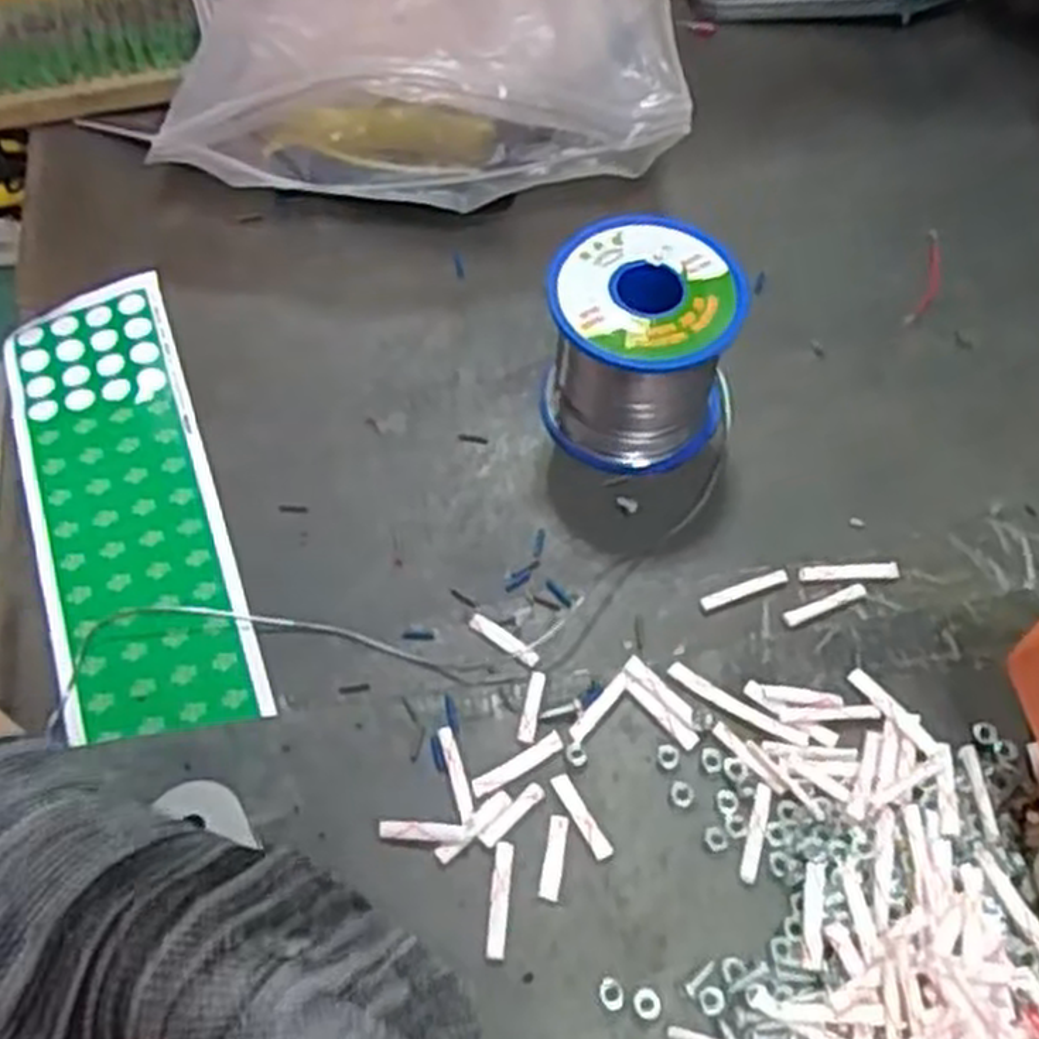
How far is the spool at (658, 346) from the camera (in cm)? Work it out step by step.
Edge pixels: (641, 214), (641, 472)
True size ≈ 9.2 cm
Apparent size = 472 - 214 = 258 px
Focal length ≈ 1090 px
Depth = focal length · true size / apparent size = 1090 · 9.2 / 258 = 38.9 cm
